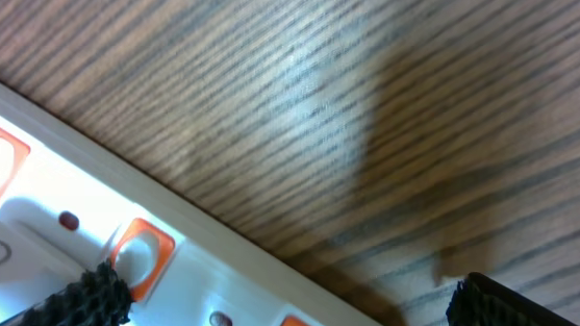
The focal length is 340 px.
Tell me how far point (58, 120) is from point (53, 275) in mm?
62

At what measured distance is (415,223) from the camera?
10.2 centimetres

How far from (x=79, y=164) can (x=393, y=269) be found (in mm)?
105

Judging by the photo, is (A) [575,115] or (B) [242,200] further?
(B) [242,200]

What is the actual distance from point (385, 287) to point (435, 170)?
0.042 m

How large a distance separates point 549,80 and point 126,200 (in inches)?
4.85

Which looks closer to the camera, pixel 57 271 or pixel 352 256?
pixel 57 271

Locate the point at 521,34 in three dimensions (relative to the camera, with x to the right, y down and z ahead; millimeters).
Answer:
(60, -33, 86)

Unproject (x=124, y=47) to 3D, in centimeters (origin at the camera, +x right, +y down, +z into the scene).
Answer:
(-5.4, -3.8, 11.2)

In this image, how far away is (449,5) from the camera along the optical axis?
0.088 metres

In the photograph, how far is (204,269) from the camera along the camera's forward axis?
9.9 cm

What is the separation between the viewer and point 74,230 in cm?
10.2

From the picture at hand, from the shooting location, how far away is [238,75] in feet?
0.346

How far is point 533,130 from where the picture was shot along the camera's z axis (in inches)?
3.53

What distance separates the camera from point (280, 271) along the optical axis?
109 mm

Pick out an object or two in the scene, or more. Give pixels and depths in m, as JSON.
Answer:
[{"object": "orange switch", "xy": [139, 255], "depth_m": 0.100}]

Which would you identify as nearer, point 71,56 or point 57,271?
point 57,271

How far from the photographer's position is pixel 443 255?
0.336 feet
